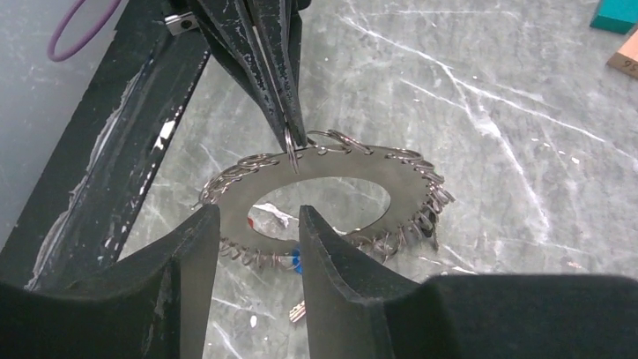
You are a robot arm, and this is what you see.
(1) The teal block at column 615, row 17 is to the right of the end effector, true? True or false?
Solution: True.
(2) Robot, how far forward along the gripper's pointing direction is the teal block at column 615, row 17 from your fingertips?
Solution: Around 19.5cm.
